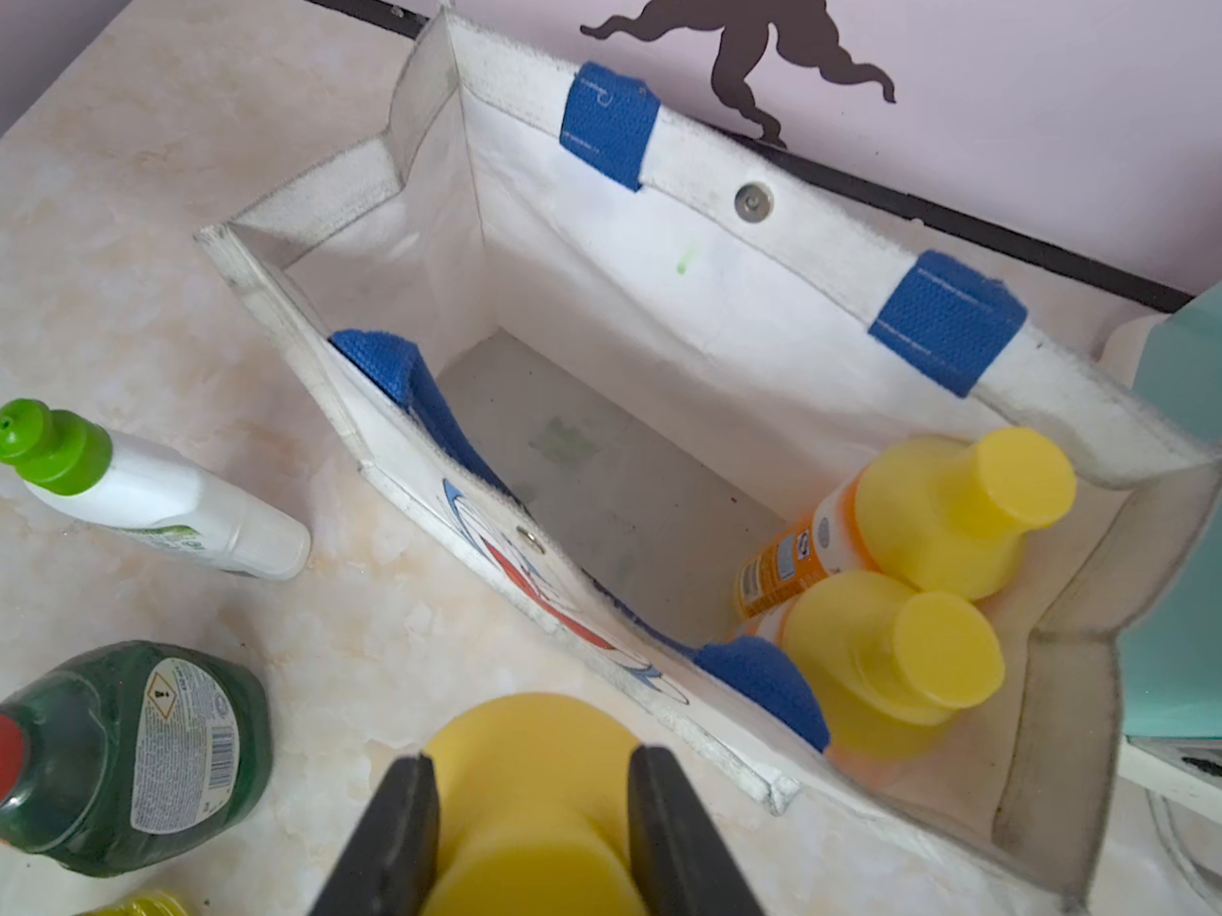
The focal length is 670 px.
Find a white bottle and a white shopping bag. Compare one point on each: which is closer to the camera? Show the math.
White bottle: pixel (107, 476), depth ≈ 28.3 cm
White shopping bag: pixel (542, 212), depth ≈ 33.3 cm
Comparison: 28.3 < 33.3
Closer: white bottle
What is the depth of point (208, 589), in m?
0.428
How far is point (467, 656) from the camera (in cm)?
40.8
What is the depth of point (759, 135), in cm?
57.5
